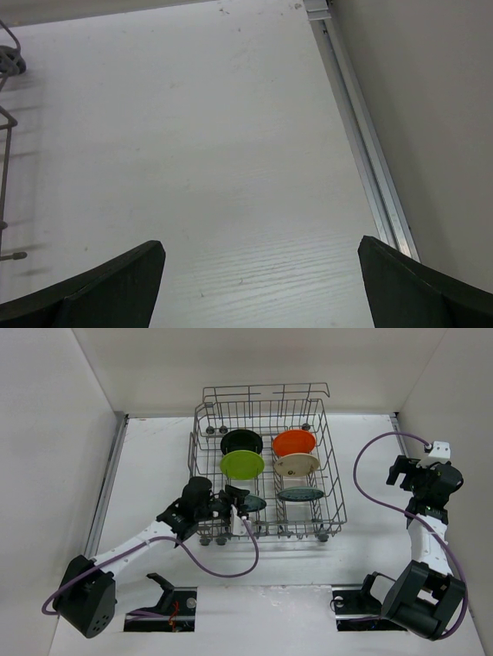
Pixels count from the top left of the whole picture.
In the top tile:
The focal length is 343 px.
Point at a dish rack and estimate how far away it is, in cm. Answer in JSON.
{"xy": [8, 58], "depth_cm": 38.2}
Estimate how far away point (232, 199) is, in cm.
34.6
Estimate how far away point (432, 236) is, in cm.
34.3
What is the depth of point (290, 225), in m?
0.337
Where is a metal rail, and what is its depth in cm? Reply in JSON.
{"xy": [358, 131], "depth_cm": 39.7}
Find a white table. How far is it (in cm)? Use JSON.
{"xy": [212, 148], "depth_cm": 36.9}
